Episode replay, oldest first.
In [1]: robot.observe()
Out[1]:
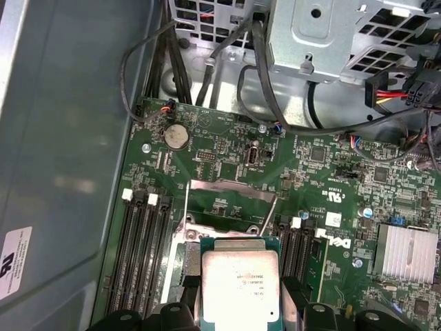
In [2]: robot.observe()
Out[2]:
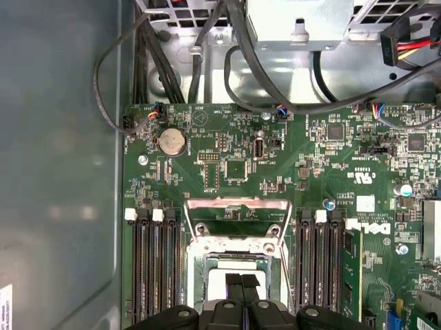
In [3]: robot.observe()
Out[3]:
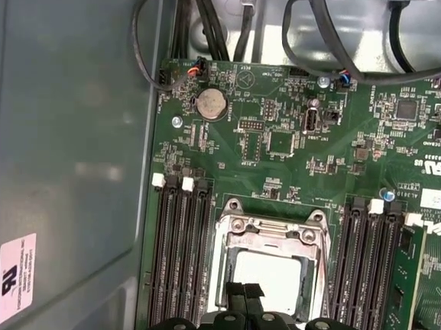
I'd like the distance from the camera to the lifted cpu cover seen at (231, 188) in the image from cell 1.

roughly 23.2 centimetres

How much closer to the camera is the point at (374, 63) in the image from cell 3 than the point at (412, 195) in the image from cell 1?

3.7 centimetres

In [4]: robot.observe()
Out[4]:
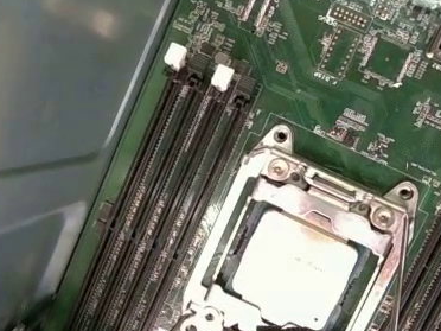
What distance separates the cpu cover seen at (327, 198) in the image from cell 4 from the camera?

roughly 18.8 centimetres

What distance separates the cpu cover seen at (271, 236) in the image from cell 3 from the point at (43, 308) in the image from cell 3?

roughly 13.0 centimetres

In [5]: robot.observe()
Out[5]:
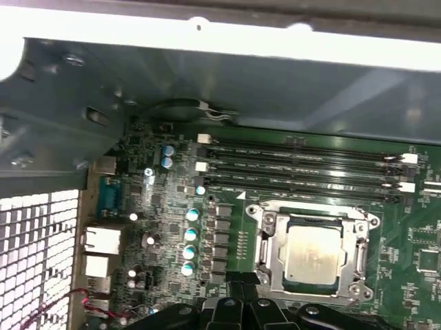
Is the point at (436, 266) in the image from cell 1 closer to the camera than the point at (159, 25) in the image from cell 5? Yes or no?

no

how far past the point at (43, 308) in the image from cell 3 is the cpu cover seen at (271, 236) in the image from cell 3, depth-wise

roughly 6.9 centimetres

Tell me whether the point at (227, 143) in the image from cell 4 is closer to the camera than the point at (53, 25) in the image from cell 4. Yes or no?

no

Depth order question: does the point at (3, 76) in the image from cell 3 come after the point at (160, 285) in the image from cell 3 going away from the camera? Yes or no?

no

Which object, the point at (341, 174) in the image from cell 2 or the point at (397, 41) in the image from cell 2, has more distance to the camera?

the point at (341, 174) in the image from cell 2

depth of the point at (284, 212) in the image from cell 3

roughly 20.1 centimetres

